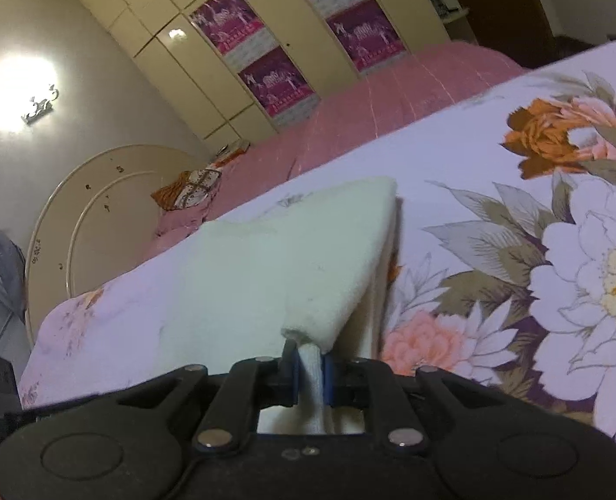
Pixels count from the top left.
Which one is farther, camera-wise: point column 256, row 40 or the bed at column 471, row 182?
It would be point column 256, row 40.
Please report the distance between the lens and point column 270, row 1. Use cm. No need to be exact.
Close to 176 cm.
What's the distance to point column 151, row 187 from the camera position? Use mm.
I'd estimate 1796 mm.
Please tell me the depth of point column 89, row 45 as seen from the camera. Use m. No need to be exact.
The depth is 1.63 m.
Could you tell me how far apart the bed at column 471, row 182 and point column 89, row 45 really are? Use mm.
Close to 2682 mm.
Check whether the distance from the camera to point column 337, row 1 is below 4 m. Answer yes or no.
yes
